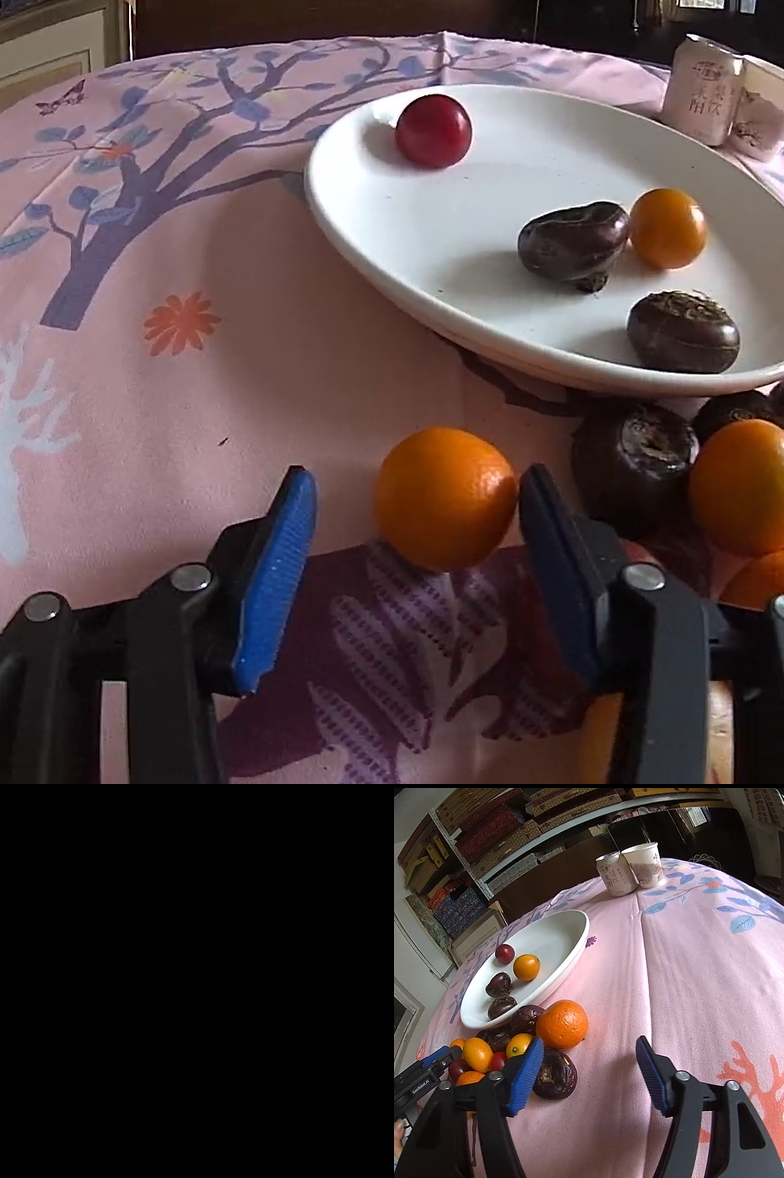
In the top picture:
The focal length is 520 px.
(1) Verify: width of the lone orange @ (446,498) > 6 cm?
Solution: no
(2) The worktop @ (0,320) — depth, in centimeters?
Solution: That's 17.9 cm.
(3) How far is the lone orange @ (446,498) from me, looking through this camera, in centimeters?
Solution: Somewhere near 11.1 cm.
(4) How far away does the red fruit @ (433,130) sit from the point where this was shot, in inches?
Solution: Roughly 9.8 in from the viewpoint.
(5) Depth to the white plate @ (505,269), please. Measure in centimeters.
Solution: Looks like 21.1 cm.
